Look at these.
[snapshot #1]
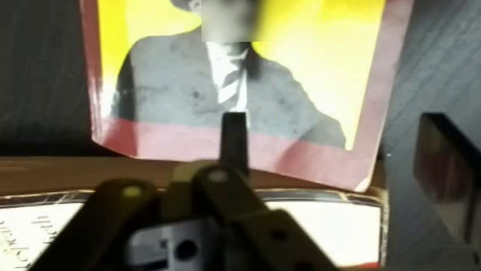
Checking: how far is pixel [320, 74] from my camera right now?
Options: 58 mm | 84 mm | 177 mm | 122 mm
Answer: 177 mm
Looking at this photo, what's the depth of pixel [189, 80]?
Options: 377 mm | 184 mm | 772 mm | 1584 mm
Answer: 184 mm
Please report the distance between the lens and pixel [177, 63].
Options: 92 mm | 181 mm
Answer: 181 mm
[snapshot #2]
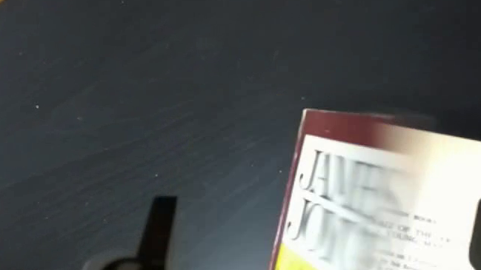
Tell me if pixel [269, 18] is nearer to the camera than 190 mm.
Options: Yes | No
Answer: No
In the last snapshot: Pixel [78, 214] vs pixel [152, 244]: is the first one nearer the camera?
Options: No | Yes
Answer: No
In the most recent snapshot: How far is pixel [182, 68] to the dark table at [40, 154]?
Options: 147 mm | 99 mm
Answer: 99 mm
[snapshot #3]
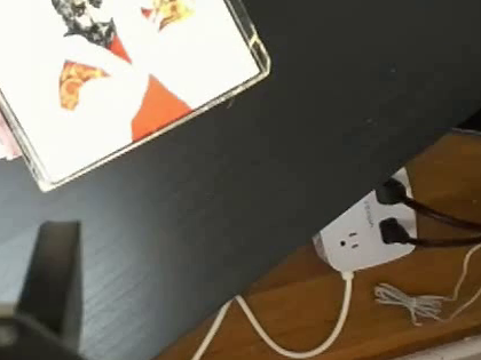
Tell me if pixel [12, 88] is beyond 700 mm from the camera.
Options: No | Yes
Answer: No
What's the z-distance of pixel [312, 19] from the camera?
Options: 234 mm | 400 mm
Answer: 400 mm
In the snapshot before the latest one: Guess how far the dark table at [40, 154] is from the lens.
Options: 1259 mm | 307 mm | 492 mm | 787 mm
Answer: 307 mm
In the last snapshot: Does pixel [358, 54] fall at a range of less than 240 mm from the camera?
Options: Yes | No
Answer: No
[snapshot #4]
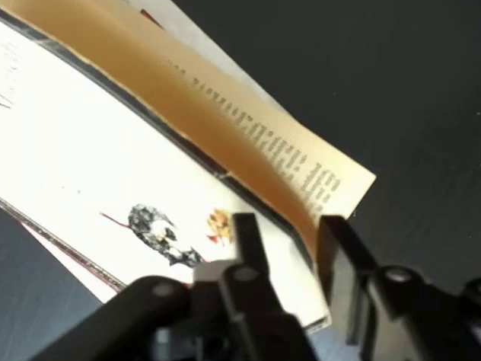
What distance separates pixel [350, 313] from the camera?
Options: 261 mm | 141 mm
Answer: 141 mm
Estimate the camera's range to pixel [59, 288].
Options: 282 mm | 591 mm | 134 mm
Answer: 282 mm
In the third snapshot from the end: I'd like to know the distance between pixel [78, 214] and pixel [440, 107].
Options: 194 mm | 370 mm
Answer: 194 mm
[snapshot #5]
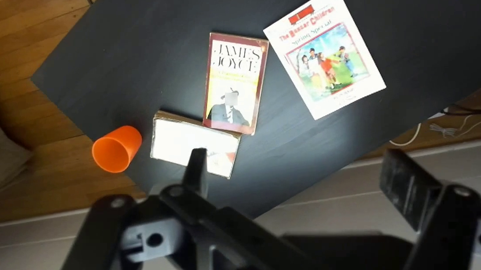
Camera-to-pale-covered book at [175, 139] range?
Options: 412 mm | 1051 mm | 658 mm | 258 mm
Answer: 658 mm
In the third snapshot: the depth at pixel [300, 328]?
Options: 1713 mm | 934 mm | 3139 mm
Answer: 934 mm
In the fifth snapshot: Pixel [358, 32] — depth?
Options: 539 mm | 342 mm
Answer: 539 mm
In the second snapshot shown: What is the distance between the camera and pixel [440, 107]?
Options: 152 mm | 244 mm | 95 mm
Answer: 244 mm
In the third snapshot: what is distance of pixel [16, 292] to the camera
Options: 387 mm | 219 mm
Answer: 387 mm
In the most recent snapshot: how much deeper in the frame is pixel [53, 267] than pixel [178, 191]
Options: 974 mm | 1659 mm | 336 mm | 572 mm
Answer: 974 mm
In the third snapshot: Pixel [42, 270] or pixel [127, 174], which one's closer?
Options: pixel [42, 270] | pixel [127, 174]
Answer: pixel [42, 270]
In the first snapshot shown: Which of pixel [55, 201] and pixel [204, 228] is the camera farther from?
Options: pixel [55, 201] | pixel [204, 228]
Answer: pixel [55, 201]
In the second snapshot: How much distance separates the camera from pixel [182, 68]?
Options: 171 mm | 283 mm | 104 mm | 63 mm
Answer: 283 mm
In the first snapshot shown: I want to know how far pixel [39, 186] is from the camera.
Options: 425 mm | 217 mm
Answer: 217 mm
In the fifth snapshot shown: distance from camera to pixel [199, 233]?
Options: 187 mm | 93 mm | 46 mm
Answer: 93 mm
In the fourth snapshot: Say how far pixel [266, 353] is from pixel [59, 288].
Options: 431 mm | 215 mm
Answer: 215 mm
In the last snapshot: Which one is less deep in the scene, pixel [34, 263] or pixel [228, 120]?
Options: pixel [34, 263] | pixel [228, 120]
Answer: pixel [228, 120]
